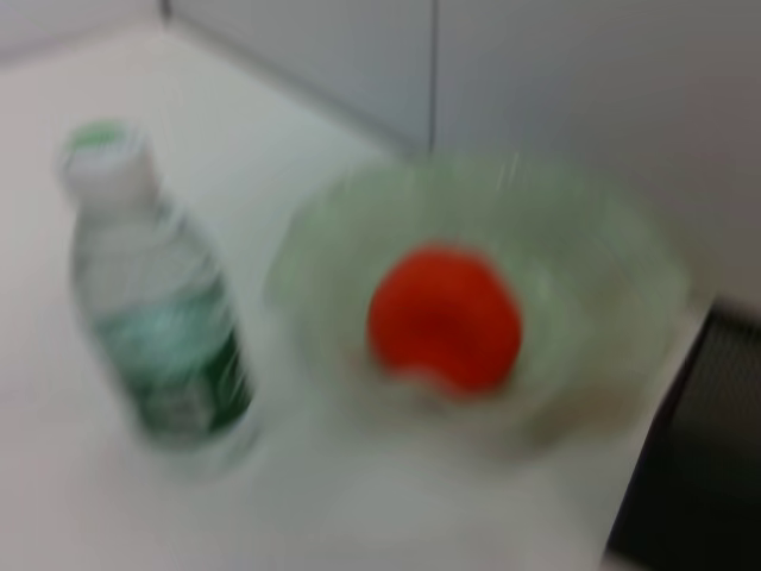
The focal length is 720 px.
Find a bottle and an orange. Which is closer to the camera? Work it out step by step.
Bottle: pixel (161, 345), depth ≈ 28.7 cm
Orange: pixel (442, 314), depth ≈ 35.1 cm
Comparison: 28.7 < 35.1
Closer to the camera: bottle
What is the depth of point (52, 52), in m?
0.73
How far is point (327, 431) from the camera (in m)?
0.38
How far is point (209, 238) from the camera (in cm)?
50.2
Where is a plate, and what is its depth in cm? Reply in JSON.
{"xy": [595, 250], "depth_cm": 42.1}
